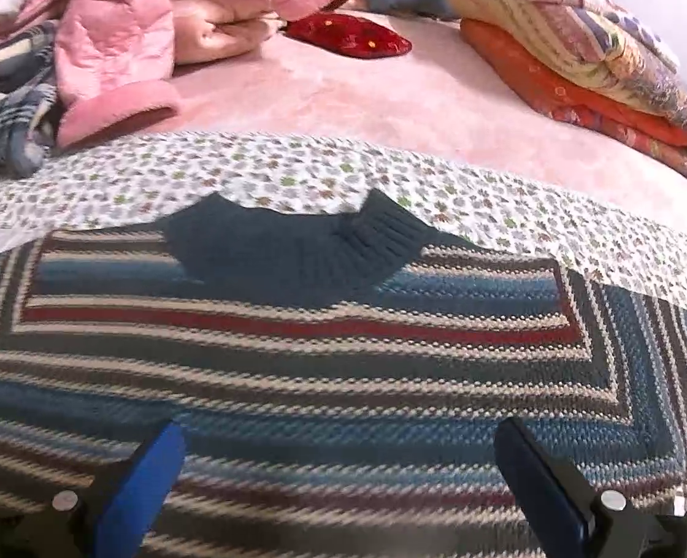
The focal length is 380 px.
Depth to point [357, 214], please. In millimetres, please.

It's 271 millimetres away.

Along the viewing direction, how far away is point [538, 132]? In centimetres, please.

Its depth is about 46.9 centimetres.

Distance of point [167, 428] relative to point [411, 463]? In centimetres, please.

Roughly 12.2 centimetres in a straight line.

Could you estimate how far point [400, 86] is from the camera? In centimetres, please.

50.1 centimetres or so.

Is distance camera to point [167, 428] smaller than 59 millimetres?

No.

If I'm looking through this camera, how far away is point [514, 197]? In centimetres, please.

About 34.4 centimetres from the camera.

